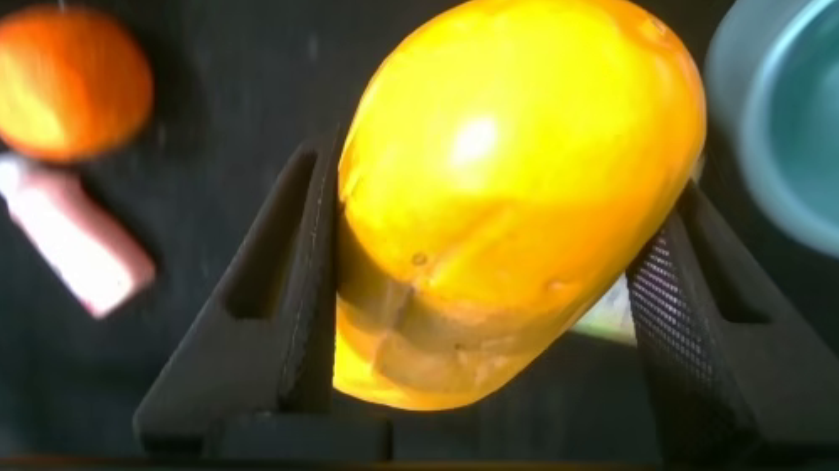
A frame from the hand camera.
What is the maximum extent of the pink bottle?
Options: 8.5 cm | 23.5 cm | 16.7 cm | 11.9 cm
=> 11.9 cm
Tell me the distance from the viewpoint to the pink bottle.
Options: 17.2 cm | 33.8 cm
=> 33.8 cm
